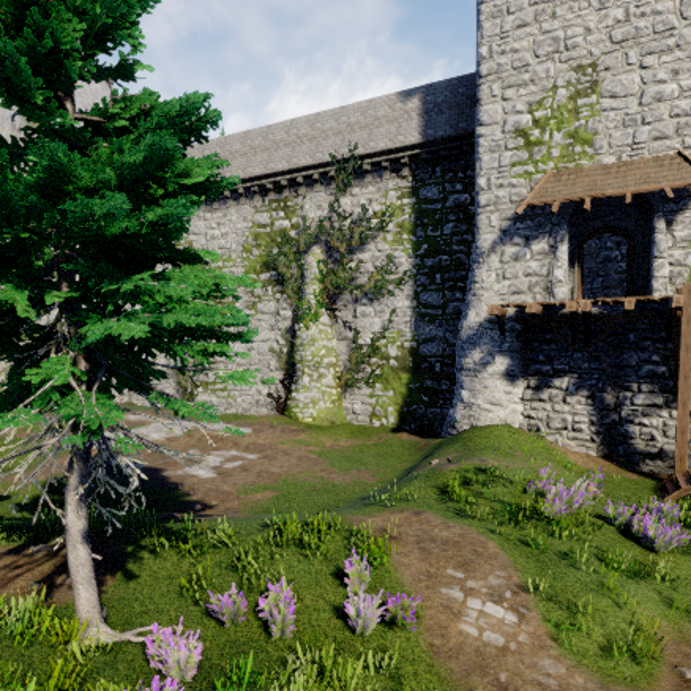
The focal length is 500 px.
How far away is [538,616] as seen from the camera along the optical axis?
7.84 metres

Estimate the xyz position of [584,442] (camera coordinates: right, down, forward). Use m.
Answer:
(9.14, 3.75, 18.86)

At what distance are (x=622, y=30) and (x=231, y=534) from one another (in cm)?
2095

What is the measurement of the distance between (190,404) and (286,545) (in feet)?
14.4

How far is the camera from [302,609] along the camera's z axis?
792 centimetres

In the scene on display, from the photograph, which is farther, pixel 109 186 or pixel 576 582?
pixel 576 582

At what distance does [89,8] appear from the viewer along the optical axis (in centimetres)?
714

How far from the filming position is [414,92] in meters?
25.0

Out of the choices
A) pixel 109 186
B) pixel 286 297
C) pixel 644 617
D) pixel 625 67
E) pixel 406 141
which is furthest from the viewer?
pixel 286 297

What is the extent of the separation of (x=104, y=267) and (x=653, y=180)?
59.3 ft

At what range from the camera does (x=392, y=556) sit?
9.36m

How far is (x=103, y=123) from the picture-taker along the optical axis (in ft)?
26.5

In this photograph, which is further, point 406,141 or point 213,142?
point 213,142

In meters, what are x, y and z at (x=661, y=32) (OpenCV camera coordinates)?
(10.77, -10.54, 18.16)

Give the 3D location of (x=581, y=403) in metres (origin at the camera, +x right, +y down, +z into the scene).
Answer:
(9.10, 2.27, 19.18)

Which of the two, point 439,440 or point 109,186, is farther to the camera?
point 439,440

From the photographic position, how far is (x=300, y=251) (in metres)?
28.6

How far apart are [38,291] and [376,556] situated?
689cm

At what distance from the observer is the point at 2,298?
6294 mm

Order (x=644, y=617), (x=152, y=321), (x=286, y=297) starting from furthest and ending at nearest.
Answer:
(x=286, y=297) > (x=644, y=617) > (x=152, y=321)

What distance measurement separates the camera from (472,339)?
20.7 metres

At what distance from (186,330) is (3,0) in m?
4.18

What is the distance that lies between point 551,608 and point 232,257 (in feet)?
87.3
